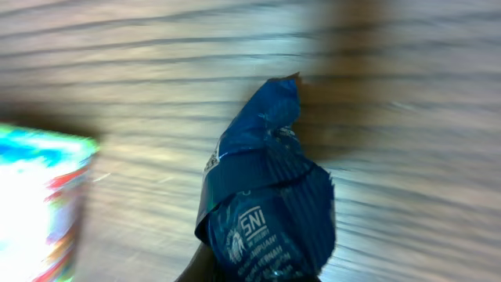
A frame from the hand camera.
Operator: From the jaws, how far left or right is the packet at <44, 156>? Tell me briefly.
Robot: It's 90mm left.
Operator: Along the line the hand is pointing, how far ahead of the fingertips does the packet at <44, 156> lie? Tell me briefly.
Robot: 25mm ahead.
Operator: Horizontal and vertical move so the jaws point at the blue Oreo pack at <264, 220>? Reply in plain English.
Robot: Needs 4mm right and 30mm up to point at the blue Oreo pack.
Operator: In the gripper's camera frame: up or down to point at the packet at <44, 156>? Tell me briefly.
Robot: Up.
